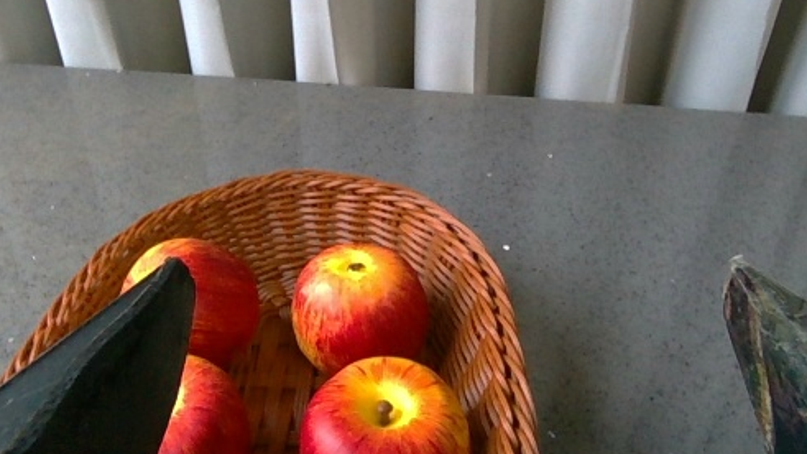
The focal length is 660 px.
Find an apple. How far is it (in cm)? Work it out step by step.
Location: (359, 300)
Edges: (291, 316), (425, 292)
Span in pixels = sqrt((425 - 291)**2 + (316 - 292)**2) = 136 px
True span ~ 7.1 cm
Distance from the camera = focal length * true span / span in pixels = 660 * 7.1 / 136 = 34.5 cm
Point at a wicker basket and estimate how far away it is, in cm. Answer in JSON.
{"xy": [275, 217], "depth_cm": 42.8}
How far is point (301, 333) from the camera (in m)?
0.336
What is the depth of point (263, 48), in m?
0.711
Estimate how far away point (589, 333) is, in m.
0.411
